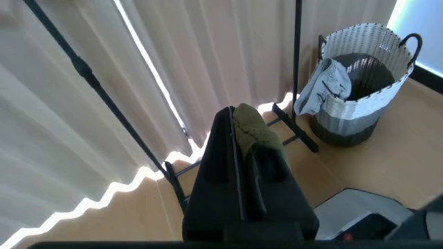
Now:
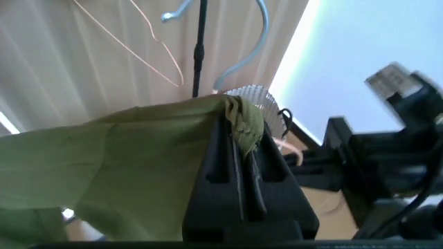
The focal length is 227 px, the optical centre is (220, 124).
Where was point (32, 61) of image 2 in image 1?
[166, 15]
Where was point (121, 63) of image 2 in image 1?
[228, 10]
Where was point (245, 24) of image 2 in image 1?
out of view
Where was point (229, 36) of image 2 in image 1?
out of view
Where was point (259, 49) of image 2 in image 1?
out of view
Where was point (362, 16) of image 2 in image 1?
out of view
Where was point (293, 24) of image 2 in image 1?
out of view
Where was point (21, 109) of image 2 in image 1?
[160, 58]
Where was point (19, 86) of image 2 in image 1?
[158, 39]
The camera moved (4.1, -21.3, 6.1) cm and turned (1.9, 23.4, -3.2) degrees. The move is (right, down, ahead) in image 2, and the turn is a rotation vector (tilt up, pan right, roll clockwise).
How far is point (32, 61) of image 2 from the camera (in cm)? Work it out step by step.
Same point in image 1: (166, 15)
Lens distortion: small
Corrected for the turn = (166, 15) rotated by (-1.9, -23.4, 3.2) degrees = (61, -3)
Disparity in y = -3 - 61 = -64 px
Pixels from centre = -3 - 124 = -127 px
Depth = (focal length · move down - pixels from centre · move ahead) / disparity = (227 · (-21.3) - (-127) · 6.1) / (-64) = (-4835.1 - (-774.7)) / (-64) = -4060.4 / (-64) = 63.4 cm
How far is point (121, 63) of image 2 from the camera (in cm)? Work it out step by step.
Same point in image 1: (228, 10)
Lens distortion: small
Corrected for the turn = (228, 10) rotated by (-1.9, -23.4, 3.2) degrees = (139, 10)
Disparity in y = 10 - 63 = -53 px
Pixels from centre = 10 - 124 = -114 px
Depth = (focal length · move down - pixels from centre · move ahead) / disparity = (227 · (-21.3) - (-114) · 6.1) / (-53) = (-4835.1 - (-695.4)) / (-53) = -4139.7 / (-53) = 78.1 cm
